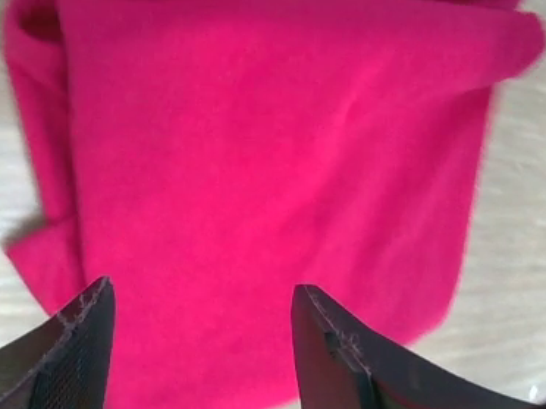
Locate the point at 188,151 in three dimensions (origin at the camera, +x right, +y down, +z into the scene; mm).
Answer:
(-32, -20, 214)

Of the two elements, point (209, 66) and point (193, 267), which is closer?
point (209, 66)

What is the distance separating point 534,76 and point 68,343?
0.338 meters

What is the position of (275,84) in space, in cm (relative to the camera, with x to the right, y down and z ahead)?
(0.0, -4.5, 22.0)

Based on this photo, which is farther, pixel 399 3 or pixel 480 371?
pixel 480 371

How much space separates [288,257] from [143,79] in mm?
112

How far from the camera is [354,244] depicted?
0.283 metres

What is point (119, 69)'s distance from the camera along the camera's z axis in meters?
0.185

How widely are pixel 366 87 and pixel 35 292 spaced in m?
0.157

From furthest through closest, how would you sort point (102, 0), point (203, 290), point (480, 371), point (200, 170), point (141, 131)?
point (480, 371) → point (203, 290) → point (200, 170) → point (141, 131) → point (102, 0)

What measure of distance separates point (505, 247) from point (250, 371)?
0.237 meters

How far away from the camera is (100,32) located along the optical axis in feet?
0.584

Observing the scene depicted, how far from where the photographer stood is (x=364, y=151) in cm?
26.8

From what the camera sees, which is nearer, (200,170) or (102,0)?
(102,0)

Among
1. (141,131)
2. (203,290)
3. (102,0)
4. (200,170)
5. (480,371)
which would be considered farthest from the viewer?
(480,371)

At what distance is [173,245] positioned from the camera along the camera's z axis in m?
0.231

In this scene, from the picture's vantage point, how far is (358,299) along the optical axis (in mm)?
294

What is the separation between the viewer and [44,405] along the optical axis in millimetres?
80

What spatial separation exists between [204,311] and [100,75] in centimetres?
11.4

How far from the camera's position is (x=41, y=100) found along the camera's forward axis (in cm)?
19.0

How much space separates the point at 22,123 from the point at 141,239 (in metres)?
0.061

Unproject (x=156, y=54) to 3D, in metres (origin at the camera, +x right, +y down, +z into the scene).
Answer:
(-0.039, -0.049, 0.188)

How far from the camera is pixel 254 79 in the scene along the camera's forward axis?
0.704 ft
